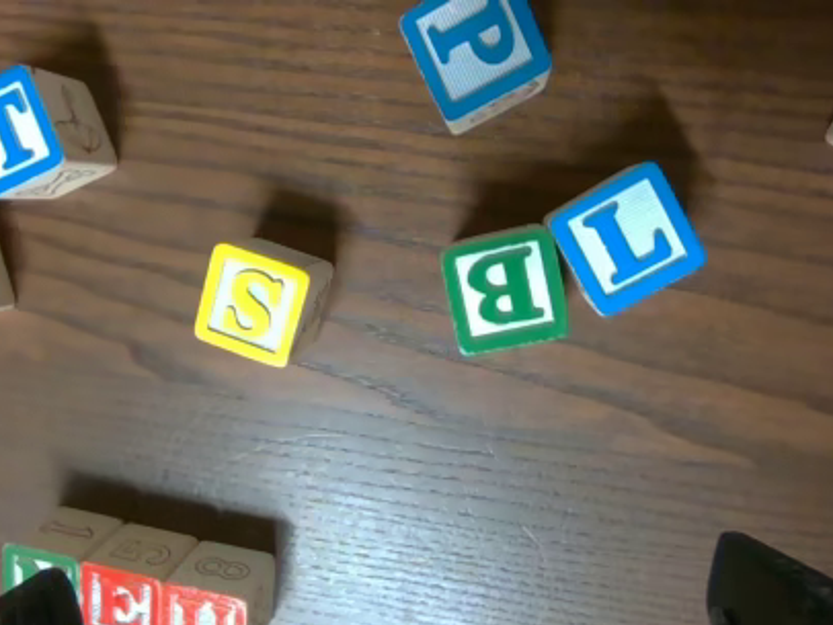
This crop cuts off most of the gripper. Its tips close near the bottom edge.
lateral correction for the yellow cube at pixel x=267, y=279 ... left
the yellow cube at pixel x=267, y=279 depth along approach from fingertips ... 0.111 metres
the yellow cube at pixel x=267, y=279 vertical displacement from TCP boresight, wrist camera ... up: 0.015 metres
